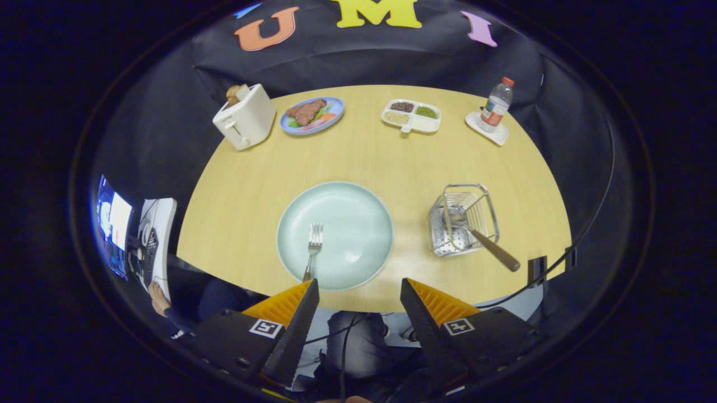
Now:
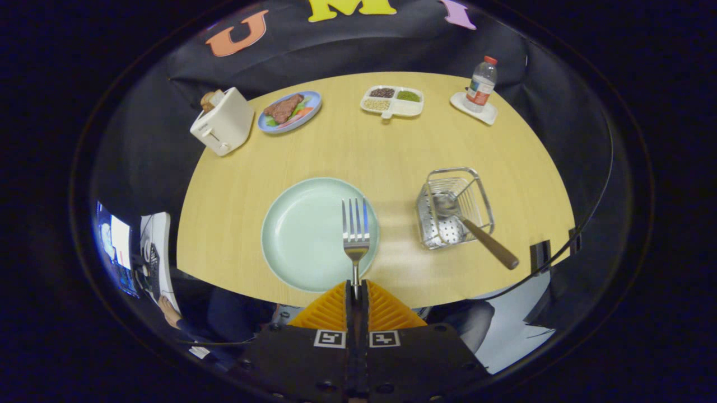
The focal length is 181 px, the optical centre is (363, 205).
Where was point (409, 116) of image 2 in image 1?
[426, 132]
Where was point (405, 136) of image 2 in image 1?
[422, 151]
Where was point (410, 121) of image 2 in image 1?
[427, 136]
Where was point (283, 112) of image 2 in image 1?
[305, 115]
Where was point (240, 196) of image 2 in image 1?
[256, 191]
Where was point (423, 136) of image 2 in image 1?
[438, 152]
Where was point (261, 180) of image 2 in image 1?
[279, 179]
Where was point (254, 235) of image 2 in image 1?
[267, 231]
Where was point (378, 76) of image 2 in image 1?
[399, 90]
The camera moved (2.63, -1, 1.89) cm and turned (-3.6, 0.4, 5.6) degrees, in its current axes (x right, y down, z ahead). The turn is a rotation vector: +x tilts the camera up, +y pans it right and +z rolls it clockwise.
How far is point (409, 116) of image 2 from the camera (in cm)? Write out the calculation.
Match in image 1: (426, 132)
Lens distortion: too large to triangulate
Depth by eye ≈ 37.4 cm
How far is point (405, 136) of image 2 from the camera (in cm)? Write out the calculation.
Match in image 1: (422, 151)
Lens distortion: too large to triangulate
Depth by eye ≈ 35.6 cm
